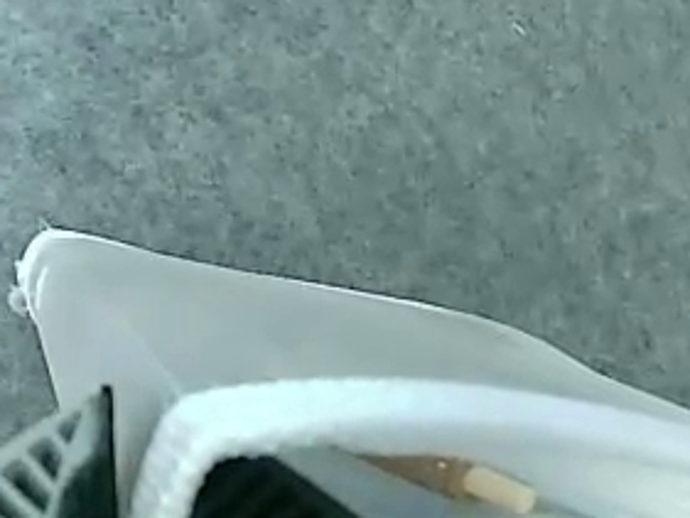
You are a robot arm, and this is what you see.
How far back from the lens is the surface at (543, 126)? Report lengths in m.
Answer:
Around 0.348 metres.
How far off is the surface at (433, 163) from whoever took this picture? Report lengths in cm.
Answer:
Around 33.1 centimetres.
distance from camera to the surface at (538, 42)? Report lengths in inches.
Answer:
Around 13.9 inches.
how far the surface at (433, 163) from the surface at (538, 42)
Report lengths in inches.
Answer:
Around 2.2 inches.
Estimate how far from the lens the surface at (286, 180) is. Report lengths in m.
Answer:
Around 0.311 metres.
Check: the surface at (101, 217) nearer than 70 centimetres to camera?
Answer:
Yes.
